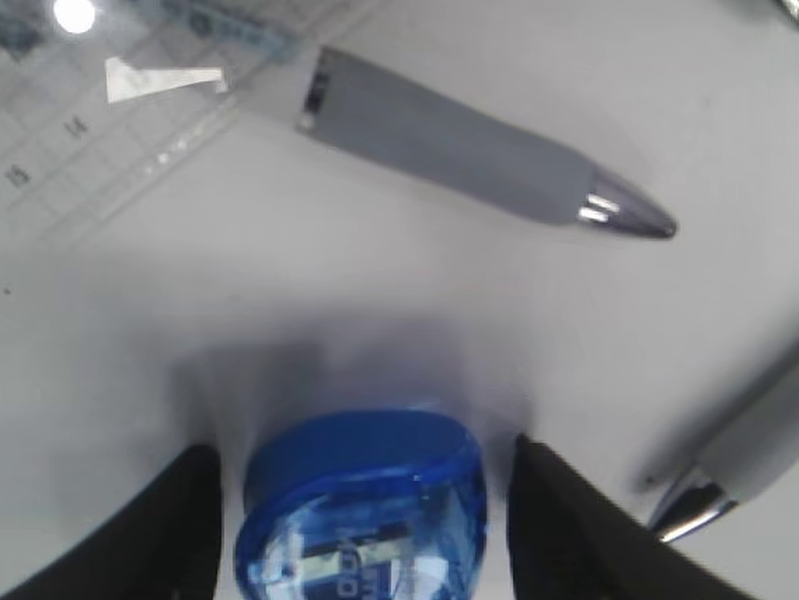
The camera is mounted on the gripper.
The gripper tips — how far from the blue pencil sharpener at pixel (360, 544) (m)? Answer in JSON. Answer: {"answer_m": 0.020}
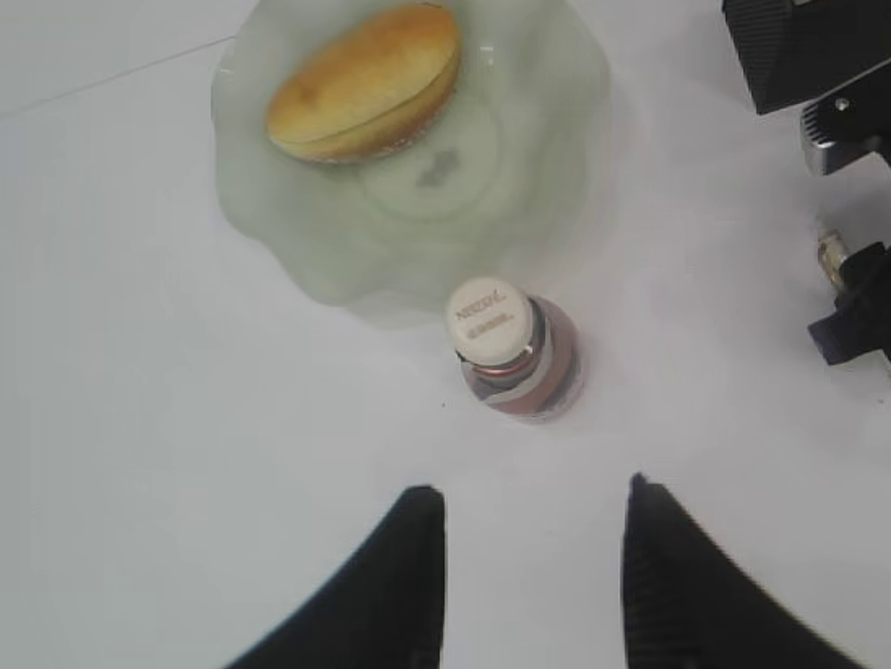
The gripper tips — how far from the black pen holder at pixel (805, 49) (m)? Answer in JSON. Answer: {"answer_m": 0.348}
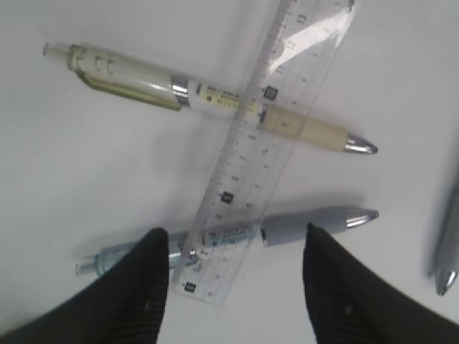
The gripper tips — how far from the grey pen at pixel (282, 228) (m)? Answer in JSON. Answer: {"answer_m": 0.052}
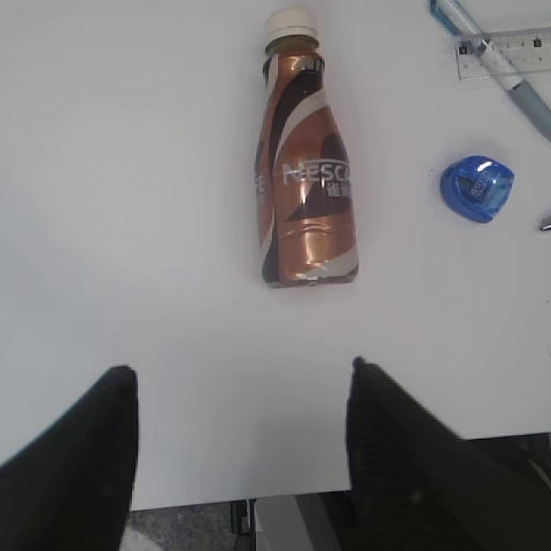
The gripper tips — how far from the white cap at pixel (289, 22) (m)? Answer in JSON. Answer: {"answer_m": 0.274}
